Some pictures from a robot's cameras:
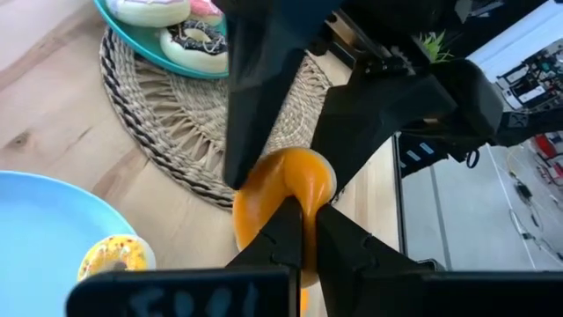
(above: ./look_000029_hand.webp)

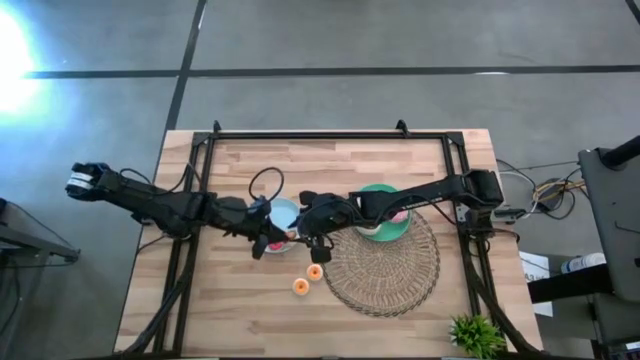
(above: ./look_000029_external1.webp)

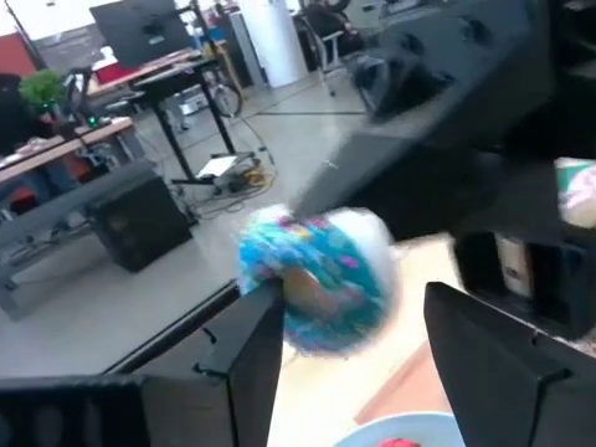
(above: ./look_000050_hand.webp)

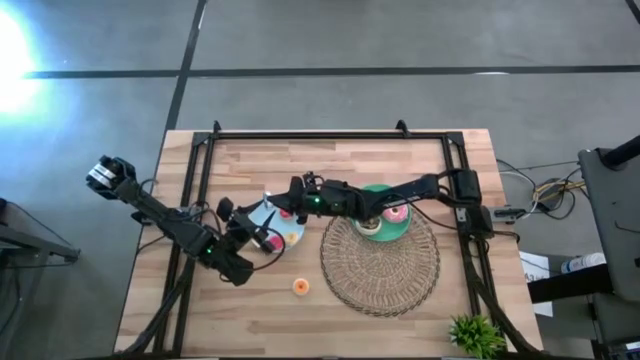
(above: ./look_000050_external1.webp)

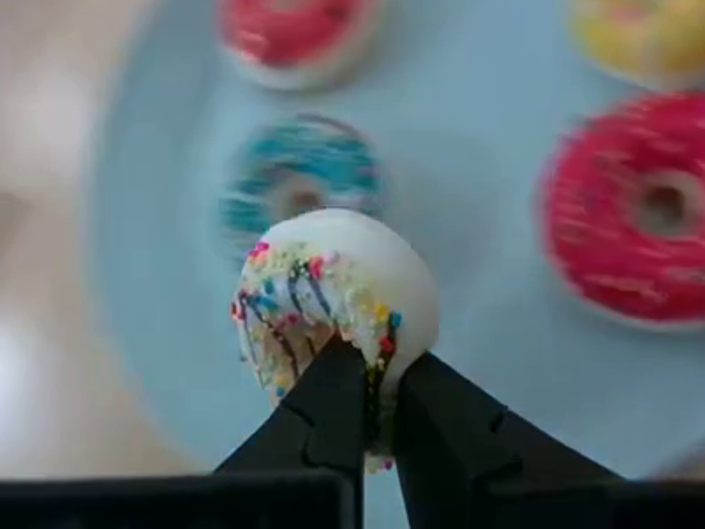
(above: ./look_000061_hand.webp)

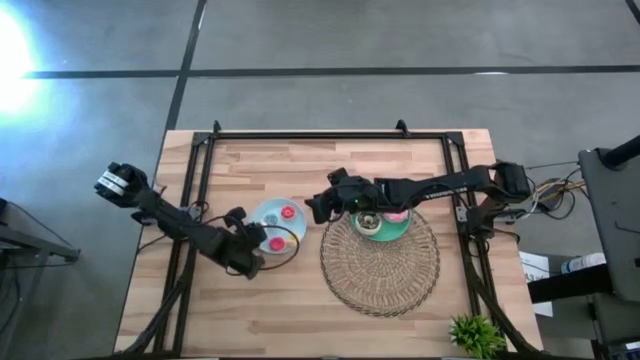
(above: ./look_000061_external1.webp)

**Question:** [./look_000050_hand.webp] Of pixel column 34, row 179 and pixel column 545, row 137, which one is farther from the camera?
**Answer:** Pixel column 34, row 179.

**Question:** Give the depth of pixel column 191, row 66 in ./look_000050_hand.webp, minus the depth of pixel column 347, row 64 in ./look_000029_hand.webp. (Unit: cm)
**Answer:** 189.9 cm.

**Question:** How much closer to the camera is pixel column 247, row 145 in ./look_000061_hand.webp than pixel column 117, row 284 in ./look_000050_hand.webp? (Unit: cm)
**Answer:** 229.2 cm.

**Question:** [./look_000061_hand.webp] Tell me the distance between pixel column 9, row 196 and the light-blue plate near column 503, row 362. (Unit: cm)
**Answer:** 19.9 cm.

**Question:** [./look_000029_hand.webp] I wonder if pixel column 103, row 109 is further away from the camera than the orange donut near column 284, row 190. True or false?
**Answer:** True.

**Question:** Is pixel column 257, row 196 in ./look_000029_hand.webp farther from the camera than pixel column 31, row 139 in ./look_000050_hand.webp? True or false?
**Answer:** False.

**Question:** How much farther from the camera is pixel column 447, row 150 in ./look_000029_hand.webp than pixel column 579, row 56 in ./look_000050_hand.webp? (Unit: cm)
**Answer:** 63.8 cm.

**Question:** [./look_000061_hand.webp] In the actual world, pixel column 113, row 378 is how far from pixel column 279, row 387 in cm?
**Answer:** 9.9 cm.

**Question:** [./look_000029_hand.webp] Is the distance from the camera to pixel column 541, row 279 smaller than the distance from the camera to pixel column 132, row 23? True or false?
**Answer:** True.

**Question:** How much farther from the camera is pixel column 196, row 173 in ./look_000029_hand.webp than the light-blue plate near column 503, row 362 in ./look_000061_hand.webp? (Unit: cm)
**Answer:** 14.4 cm.

